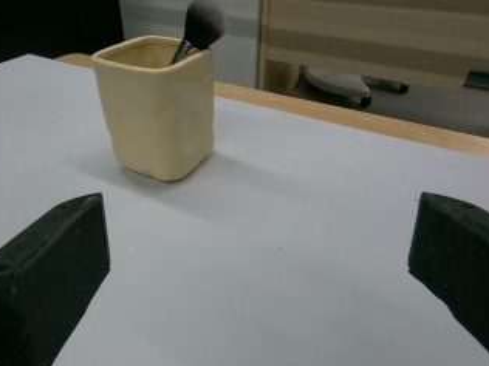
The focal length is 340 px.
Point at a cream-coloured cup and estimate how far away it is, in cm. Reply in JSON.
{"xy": [153, 93], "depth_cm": 25.7}
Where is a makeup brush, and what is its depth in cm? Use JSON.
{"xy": [205, 19], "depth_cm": 26.8}
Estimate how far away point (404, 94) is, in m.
1.999
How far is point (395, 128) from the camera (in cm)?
44.6
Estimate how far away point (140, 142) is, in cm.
29.5
